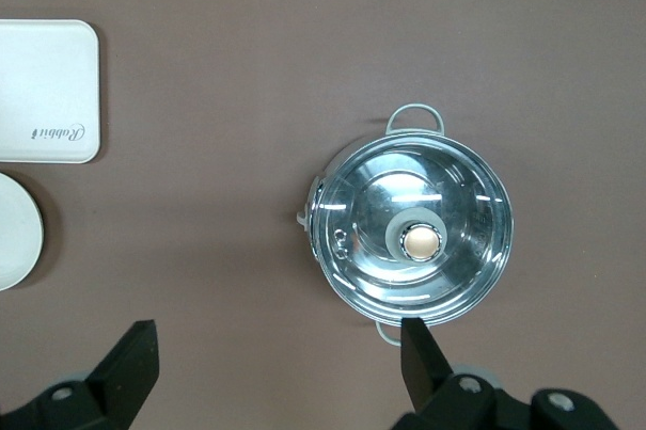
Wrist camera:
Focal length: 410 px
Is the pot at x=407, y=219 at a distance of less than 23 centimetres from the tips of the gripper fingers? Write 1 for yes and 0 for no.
0
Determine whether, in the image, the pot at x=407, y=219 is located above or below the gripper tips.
above
